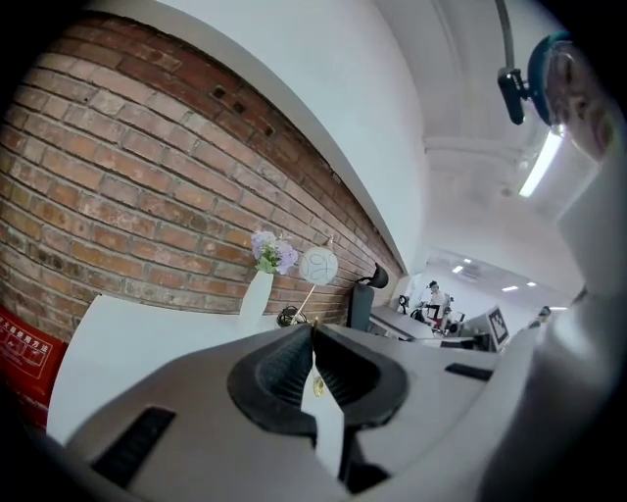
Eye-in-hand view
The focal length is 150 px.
camera depth of pixel (x=279, y=140):
42.9 cm
depth at pixel (x=255, y=307):
42.6 cm
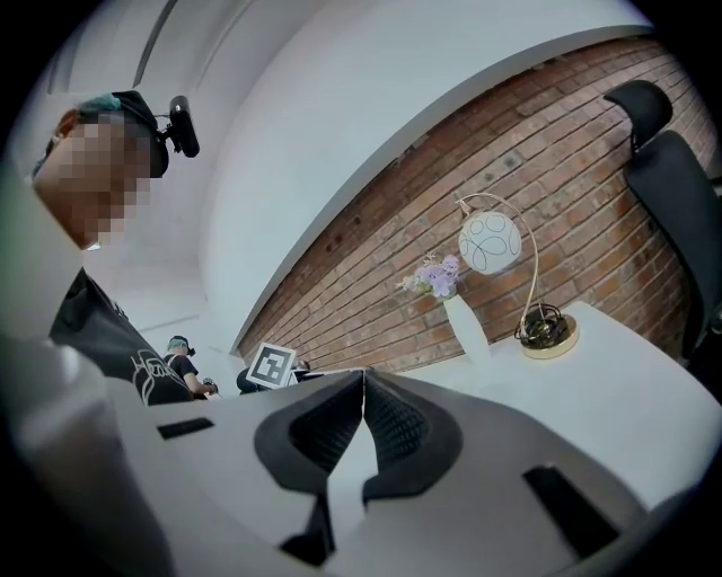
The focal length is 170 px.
camera depth of pixel (x=399, y=351):
65.4 cm
depth at pixel (x=229, y=374):
185.9 cm
